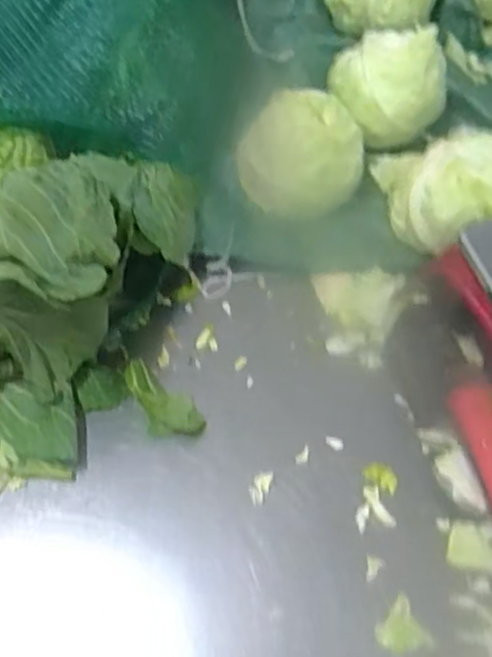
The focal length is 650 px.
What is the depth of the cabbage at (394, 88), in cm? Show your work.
Opposite edges: (388, 30), (388, 151)
Actual size ~ 12.5 cm
Size in pixels = 151 - 30 = 121 px
Depth = focal length * actual size / size in pixels = 650 * 12.5 / 121 = 67.1 cm
